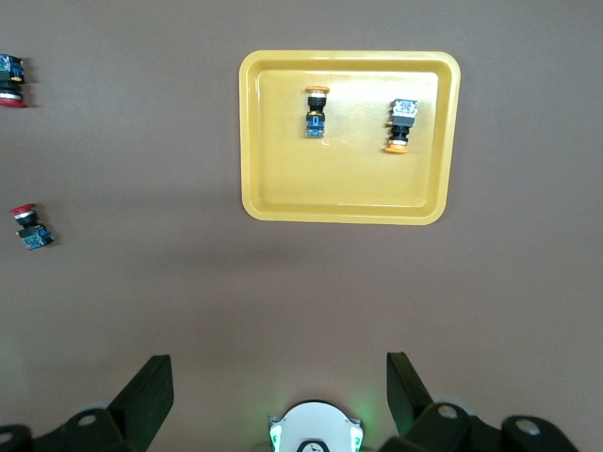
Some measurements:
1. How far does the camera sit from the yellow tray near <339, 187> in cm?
Around 61.8cm.
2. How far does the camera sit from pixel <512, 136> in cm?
Around 57.3cm.
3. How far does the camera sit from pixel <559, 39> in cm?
Around 53.4cm.
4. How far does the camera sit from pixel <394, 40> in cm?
Around 55.1cm.
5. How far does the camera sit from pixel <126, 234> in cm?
Around 66.6cm.
